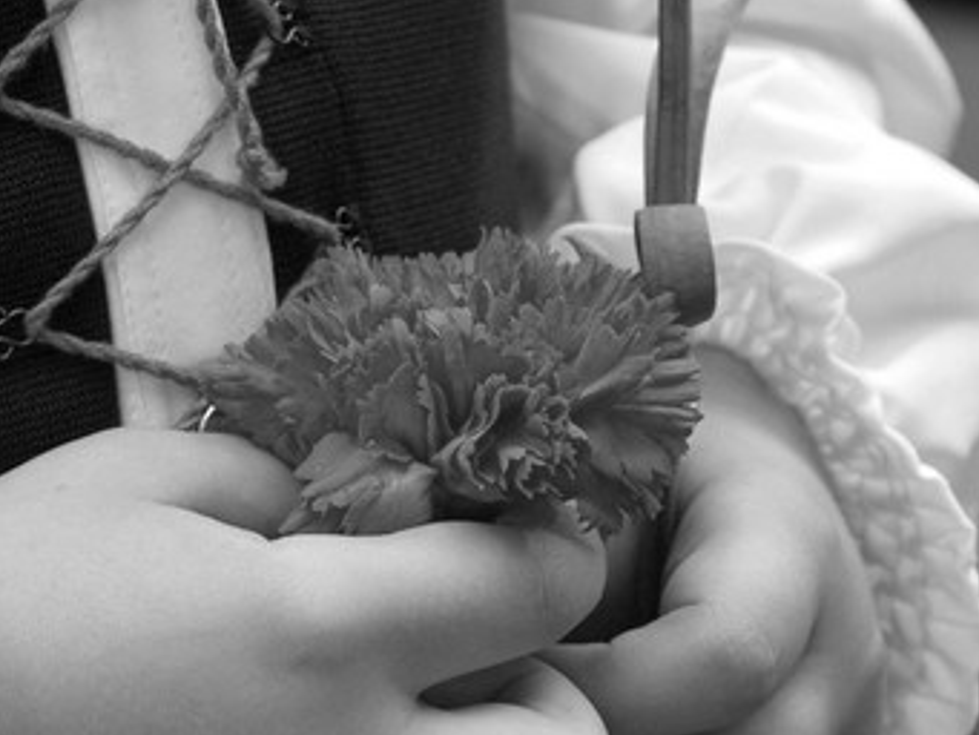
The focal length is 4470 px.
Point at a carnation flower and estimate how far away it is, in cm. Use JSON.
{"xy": [466, 386], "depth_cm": 52.5}
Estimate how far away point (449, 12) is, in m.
0.62
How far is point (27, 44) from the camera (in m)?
0.58
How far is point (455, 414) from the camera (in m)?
0.53
